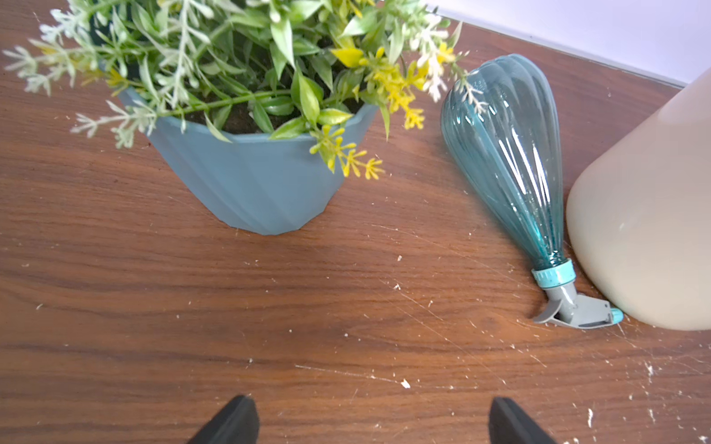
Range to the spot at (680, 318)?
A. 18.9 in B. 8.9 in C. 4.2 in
B. 8.9 in
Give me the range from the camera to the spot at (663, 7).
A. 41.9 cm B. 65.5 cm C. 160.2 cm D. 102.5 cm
A. 41.9 cm
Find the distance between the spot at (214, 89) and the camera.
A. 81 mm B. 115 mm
B. 115 mm
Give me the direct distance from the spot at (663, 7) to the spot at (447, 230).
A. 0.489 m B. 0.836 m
A. 0.489 m
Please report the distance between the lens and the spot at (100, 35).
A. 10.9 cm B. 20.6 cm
A. 10.9 cm
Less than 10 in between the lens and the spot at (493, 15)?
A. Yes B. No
B. No
